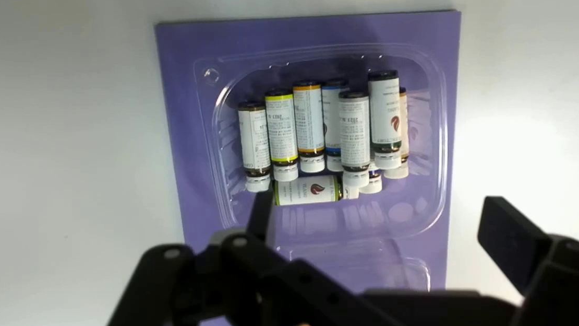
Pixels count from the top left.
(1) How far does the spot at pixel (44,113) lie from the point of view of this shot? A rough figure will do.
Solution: 35 cm
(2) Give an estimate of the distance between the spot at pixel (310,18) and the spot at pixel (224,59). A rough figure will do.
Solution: 8 cm
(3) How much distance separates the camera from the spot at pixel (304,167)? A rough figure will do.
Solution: 34 cm
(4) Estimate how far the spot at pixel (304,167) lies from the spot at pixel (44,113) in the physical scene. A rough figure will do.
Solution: 24 cm
